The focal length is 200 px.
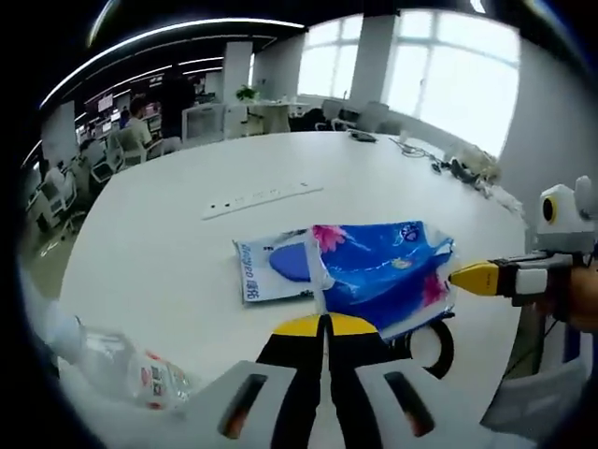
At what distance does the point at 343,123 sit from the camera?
6.952ft

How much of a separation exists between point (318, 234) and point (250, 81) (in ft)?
20.630

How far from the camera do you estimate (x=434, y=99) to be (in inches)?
65.91

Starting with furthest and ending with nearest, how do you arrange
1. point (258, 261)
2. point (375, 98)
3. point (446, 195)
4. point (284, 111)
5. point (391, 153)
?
point (284, 111) > point (375, 98) > point (391, 153) > point (446, 195) > point (258, 261)

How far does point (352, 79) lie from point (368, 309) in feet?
11.092

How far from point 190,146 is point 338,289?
6.115ft

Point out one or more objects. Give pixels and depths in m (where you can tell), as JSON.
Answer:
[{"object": "clear plastic bottle", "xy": [131, 371]}, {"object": "white table", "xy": [168, 243], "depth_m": 0.288}, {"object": "long white strip", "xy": [262, 197], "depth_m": 0.431}]

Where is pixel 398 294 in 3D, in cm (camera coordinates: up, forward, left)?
(-4.9, 14.0, -6.2)

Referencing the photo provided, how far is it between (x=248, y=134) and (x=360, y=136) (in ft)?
11.989

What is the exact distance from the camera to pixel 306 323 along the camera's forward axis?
0.096 m

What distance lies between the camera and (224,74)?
348.0 cm

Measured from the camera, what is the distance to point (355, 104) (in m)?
2.588

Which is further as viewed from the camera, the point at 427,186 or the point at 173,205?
the point at 427,186

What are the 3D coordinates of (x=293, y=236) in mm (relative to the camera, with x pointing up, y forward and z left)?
(-9, 339, 43)

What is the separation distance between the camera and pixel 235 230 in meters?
0.340

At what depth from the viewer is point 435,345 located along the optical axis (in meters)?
0.206

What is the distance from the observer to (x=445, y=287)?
0.149 metres

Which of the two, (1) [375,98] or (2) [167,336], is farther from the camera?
(1) [375,98]
